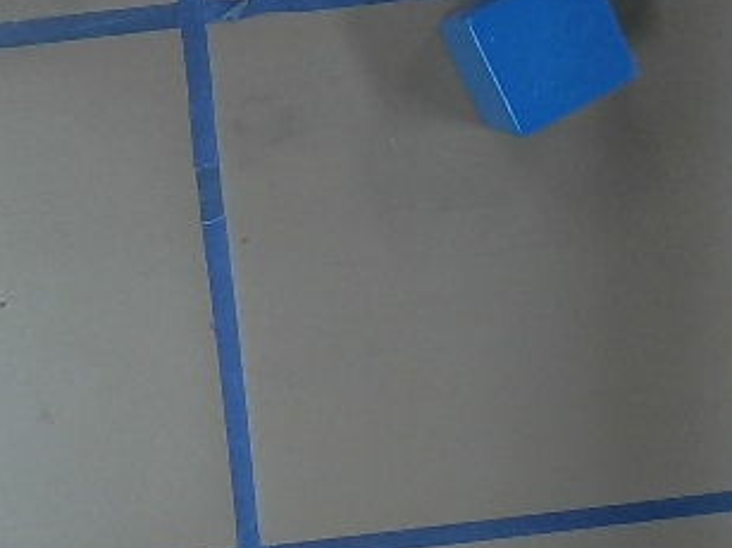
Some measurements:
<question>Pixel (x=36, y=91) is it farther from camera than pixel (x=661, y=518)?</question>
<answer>no</answer>
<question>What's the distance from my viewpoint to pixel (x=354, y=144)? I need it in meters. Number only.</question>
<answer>0.465</answer>
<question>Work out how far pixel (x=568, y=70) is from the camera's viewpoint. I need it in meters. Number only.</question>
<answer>0.421</answer>
